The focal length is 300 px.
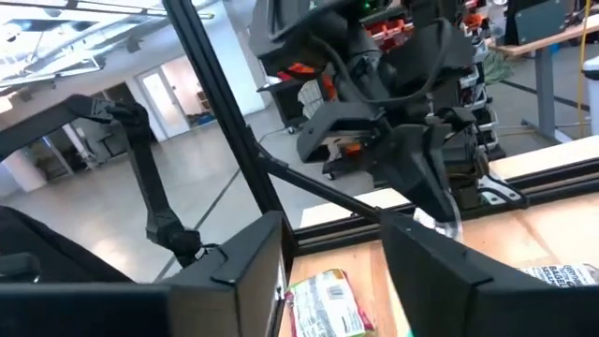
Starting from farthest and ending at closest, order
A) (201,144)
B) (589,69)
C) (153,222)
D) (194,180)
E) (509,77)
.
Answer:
(201,144) > (194,180) > (509,77) > (589,69) > (153,222)

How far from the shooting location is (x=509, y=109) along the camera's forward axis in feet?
9.085

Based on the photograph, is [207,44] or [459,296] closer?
[459,296]

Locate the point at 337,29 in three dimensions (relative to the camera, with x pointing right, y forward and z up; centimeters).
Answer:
(3.1, 25.8, 12.1)

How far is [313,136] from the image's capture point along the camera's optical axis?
22.1cm

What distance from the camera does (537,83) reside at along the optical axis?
6.879 feet

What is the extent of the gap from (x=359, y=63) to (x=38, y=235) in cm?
113.3

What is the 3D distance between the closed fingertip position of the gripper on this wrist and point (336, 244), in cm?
52.7

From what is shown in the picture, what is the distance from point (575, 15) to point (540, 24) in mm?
182

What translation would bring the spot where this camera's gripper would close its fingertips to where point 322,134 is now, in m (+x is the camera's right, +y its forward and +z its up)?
(0.005, 0.106, 0.044)

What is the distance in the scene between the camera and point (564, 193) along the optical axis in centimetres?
51.5

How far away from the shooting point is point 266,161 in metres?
0.552

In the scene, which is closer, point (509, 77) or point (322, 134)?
point (322, 134)

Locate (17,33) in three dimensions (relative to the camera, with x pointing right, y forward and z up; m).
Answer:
(-3.756, 3.956, 1.809)

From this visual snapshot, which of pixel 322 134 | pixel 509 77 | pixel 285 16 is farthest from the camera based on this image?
pixel 509 77

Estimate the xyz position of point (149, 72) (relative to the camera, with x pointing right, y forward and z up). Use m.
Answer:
(-2.503, 4.938, 1.607)

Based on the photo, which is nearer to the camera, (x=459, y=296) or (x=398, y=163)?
(x=459, y=296)

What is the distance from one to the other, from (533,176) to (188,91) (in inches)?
209.38

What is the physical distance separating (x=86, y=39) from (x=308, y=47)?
5660 mm

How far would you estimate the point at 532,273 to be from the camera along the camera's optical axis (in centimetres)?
37.0

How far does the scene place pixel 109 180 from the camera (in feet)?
16.863

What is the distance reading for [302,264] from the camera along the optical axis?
609 millimetres

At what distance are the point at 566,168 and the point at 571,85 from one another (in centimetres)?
282.5

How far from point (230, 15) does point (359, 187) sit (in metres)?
3.947

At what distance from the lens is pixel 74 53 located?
4499 millimetres

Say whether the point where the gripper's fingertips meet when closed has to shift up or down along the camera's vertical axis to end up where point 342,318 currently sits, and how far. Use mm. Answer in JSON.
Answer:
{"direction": "down", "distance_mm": 192}

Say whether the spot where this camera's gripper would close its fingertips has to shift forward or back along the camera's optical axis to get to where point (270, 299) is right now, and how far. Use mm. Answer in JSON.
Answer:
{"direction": "back", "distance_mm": 20}
